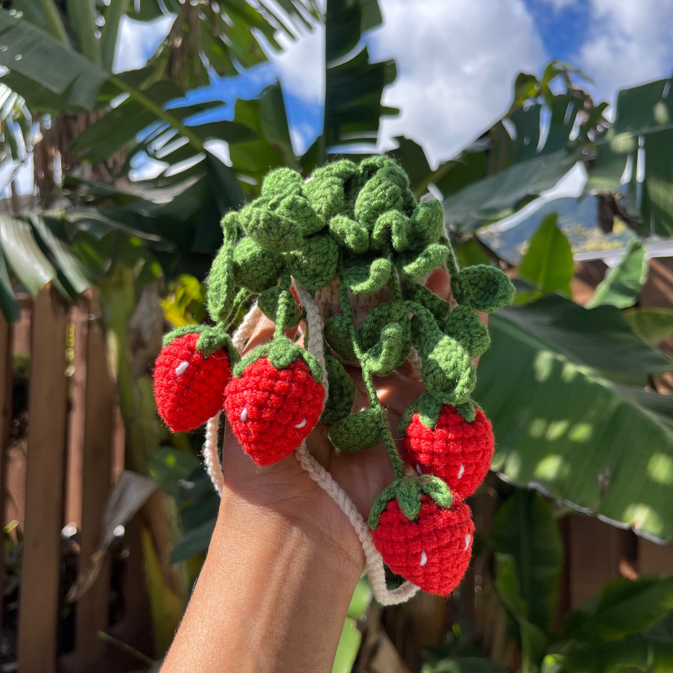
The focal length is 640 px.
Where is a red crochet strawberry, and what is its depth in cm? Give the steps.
Position in the image: (423, 533)
Opposite edges: (395, 480), (453, 589)
Span in the image = √((453 - 395)² + (589 - 480)²) = 123 px
Physical span ≈ 5.0 cm
Distance from the camera = focal length × physical span / span in the image = 640 × 5.0 / 123 = 26.0 cm
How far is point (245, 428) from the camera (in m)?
0.252
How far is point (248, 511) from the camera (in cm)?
28.7
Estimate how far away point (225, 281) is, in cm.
28.2
